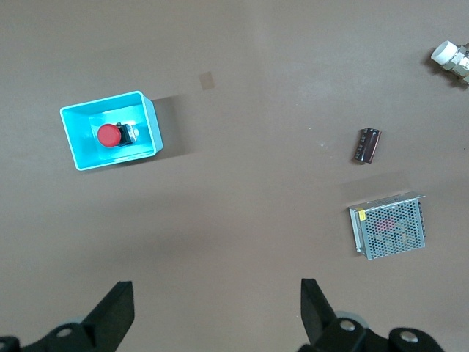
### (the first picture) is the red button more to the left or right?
Left

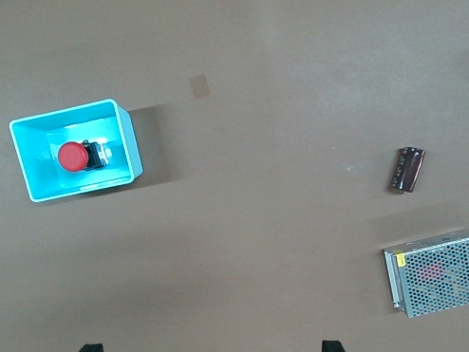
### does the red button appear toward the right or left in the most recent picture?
Left

